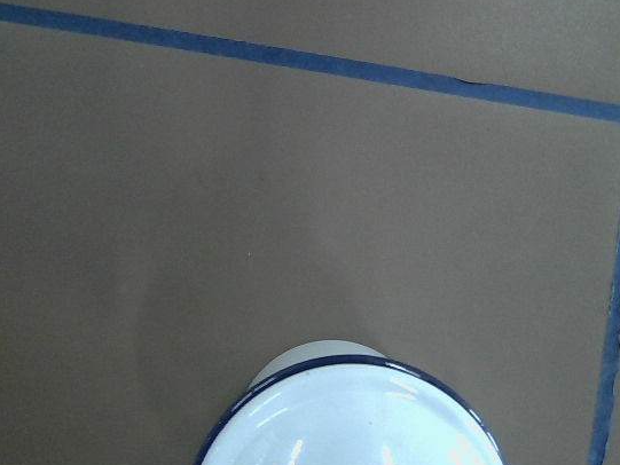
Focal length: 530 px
**Question:** distance camera the lid at (350, 456)
1: 6 in
2: 11 in
3: 4 in
**Answer:** 1

**Question:** distance camera pixel (304, 257)
1: 23 in
2: 11 in
**Answer:** 2

**Question:** distance camera pixel (444, 317)
1: 7 in
2: 11 in
**Answer:** 2

